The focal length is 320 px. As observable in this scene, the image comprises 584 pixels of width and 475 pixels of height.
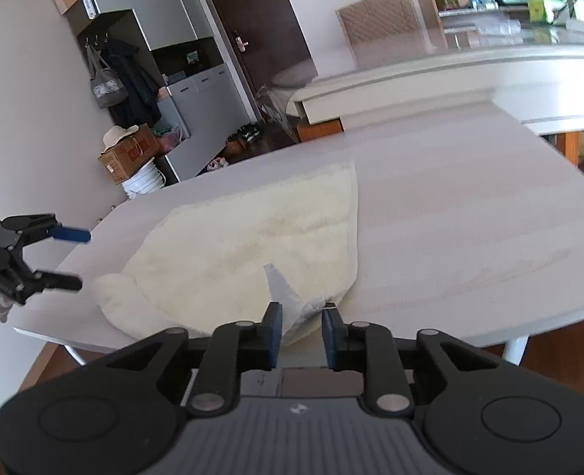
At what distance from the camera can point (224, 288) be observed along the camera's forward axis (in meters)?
0.26

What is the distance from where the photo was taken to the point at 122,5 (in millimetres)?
1725

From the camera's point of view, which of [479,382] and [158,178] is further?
[158,178]

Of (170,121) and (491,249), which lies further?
(170,121)

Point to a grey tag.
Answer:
(281, 289)

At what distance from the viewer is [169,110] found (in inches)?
91.80

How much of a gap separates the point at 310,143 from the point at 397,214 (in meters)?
0.27

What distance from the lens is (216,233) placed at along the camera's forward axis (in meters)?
0.34

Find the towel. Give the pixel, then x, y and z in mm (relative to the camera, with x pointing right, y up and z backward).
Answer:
[256,242], at (-34, -5, -295)

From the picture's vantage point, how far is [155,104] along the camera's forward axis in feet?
7.38

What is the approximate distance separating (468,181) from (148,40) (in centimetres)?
274.8

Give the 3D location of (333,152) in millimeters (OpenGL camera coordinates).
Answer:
(56, 116, -417)

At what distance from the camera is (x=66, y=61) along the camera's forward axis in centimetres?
163.0

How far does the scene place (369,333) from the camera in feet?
0.31

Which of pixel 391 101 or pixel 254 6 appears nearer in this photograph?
pixel 391 101

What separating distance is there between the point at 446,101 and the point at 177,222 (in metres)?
0.43

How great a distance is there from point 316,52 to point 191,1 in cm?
204.9

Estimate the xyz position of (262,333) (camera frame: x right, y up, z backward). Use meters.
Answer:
(-0.010, -0.032, -0.102)

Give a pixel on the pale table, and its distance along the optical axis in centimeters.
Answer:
(468,221), 20.9 centimeters

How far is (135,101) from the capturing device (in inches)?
83.77
